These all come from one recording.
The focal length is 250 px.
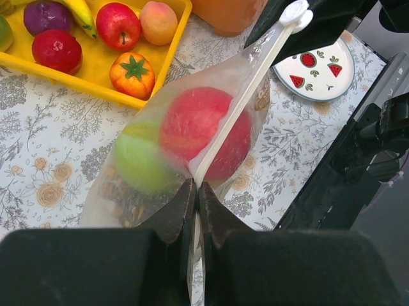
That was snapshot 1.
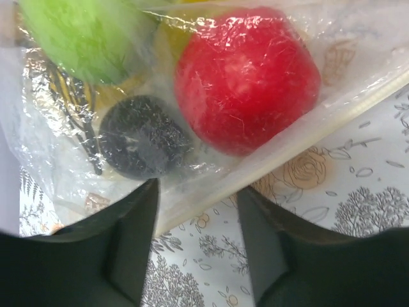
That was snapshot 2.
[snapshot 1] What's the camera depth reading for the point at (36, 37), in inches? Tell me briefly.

Roughly 15.7 inches.

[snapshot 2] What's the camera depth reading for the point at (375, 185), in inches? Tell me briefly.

I'd estimate 5.6 inches.

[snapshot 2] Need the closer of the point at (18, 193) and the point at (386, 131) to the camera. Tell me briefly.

It looks like the point at (386, 131) is nearer.

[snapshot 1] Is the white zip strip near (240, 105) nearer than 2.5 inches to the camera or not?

Nope

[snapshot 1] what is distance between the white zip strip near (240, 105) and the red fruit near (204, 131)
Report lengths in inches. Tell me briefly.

I'd say 1.2 inches.

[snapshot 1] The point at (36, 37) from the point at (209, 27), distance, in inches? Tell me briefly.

approx 13.1 inches

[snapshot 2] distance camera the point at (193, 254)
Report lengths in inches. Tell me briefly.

The point at (193, 254) sits about 8.3 inches away.

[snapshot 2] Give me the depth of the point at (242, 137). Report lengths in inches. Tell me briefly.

The point at (242, 137) sits about 4.8 inches away.

